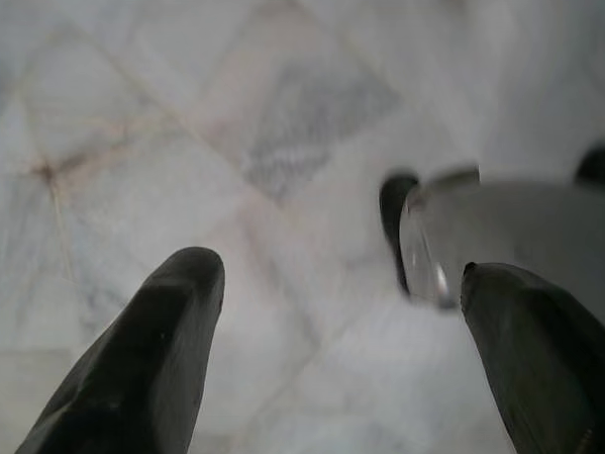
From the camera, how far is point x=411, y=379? The depth is 65.8 cm.
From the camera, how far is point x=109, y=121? The depth is 66.0 cm.
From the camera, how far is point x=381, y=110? The depth is 60.5 cm.
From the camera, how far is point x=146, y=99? The depth is 64.7 cm.
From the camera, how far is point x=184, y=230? The depth is 67.1 cm.
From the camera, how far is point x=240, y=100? The depth is 62.8 cm.
